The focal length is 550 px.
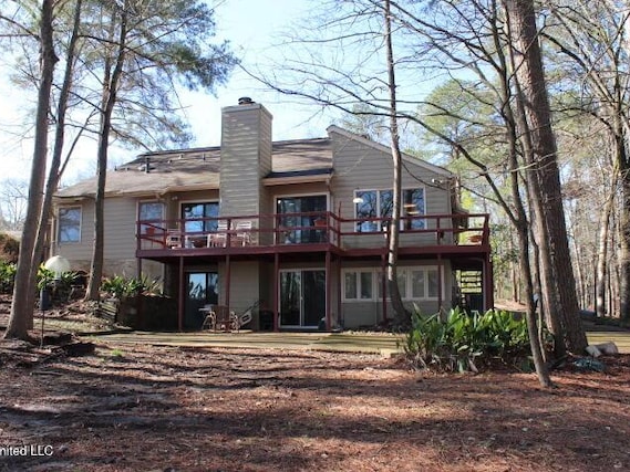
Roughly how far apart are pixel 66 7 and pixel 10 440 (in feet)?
40.7

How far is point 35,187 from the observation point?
934 centimetres

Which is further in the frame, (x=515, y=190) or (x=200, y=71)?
(x=200, y=71)

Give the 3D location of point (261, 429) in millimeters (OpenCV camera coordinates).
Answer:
(-443, 1612, 4566)

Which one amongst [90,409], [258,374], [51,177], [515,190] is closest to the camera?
[90,409]

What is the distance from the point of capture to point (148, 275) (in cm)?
1822

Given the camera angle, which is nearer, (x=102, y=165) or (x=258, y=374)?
(x=258, y=374)

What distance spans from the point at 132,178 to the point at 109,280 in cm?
477

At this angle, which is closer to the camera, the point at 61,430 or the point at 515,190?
the point at 61,430

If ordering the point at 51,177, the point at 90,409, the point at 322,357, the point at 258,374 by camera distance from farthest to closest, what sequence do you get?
the point at 51,177, the point at 322,357, the point at 258,374, the point at 90,409

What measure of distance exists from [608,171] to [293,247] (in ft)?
51.2

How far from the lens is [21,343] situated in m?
8.44

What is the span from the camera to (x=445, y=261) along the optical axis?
16138 millimetres

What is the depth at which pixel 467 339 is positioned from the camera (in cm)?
741

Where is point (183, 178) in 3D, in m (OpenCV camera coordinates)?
(-4.51, -1.97, 18.73)

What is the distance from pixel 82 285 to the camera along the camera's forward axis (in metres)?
17.0

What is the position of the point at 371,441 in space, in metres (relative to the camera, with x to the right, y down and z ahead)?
(0.43, 1.58, 4.22)

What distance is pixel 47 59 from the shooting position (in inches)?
372

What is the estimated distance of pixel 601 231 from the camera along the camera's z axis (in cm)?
2463

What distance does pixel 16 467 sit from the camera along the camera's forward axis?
3.56 metres

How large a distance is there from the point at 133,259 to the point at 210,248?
14.7ft

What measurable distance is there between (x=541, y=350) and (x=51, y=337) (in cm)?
750

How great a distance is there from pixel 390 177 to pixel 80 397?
12.2m
